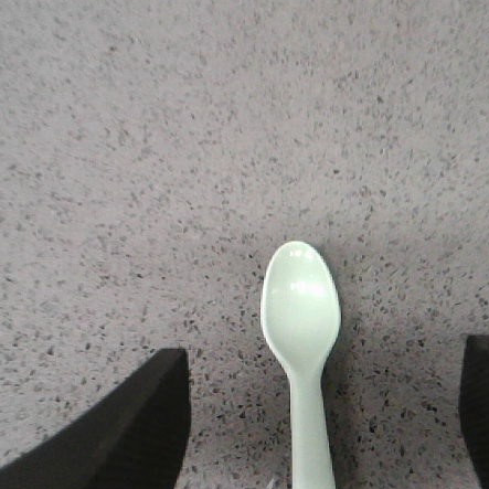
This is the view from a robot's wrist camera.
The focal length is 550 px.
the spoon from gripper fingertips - 4.3 in
